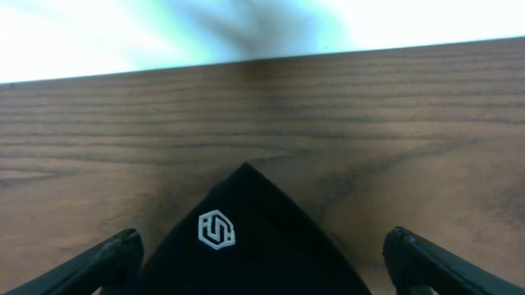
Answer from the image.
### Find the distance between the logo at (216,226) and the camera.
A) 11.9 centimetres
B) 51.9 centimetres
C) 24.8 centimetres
A

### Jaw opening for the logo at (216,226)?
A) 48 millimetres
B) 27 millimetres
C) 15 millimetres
C

